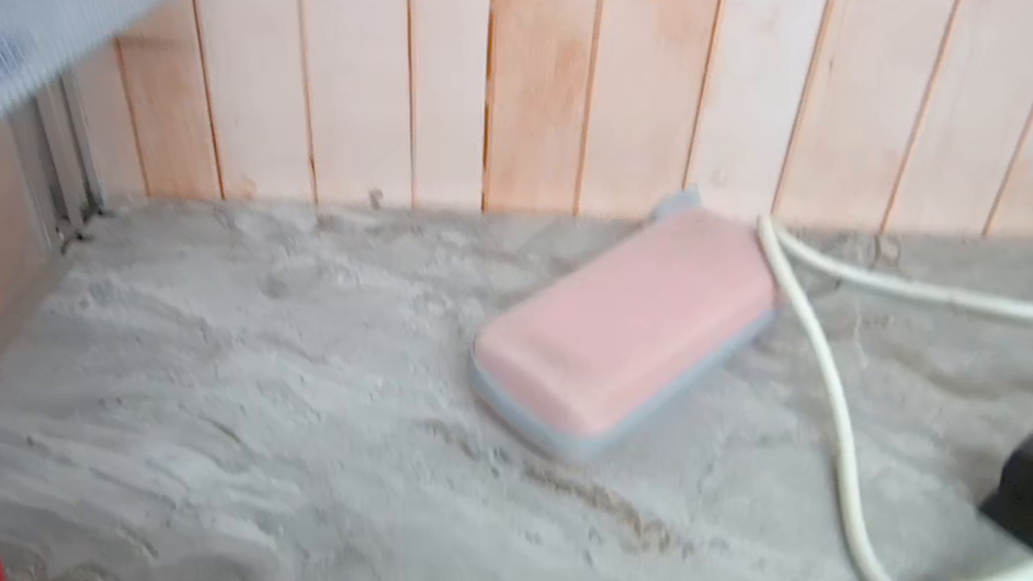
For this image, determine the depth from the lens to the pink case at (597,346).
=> about 12.0 inches
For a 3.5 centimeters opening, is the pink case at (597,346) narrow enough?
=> no
